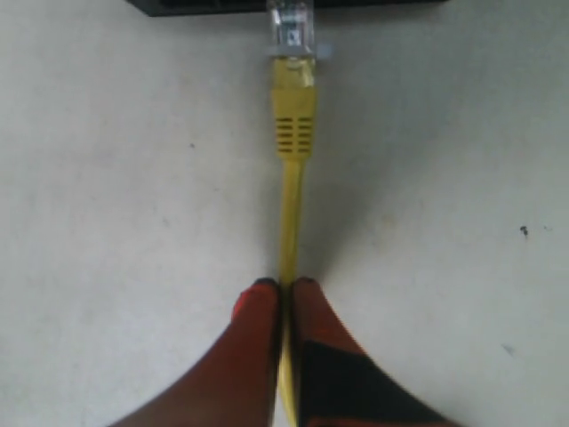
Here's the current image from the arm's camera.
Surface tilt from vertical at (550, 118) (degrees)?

90

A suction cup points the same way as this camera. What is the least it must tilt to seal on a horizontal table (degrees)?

13

